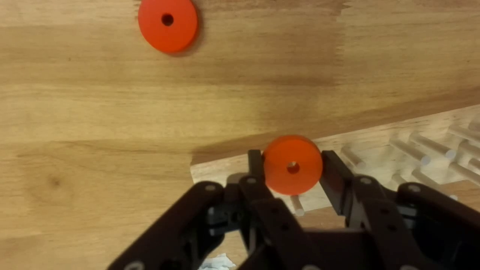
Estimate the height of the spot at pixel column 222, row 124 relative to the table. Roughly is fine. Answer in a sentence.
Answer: It's 0 in up.
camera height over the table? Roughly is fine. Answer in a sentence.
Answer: It's 7 in up.
